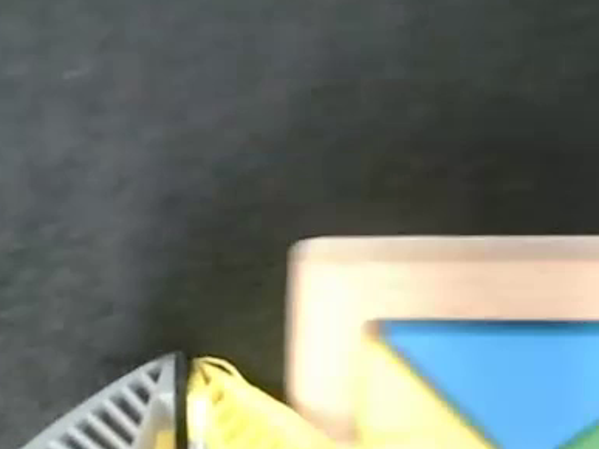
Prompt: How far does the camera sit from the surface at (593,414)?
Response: 0.118 m

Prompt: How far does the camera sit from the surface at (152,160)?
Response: 0.115 m

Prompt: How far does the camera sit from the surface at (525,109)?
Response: 0.118 m

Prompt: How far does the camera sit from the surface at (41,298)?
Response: 0.119 m

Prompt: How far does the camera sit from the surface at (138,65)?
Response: 0.110 m

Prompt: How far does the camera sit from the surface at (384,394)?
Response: 0.117 m

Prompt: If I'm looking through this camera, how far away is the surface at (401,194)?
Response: 0.120 m

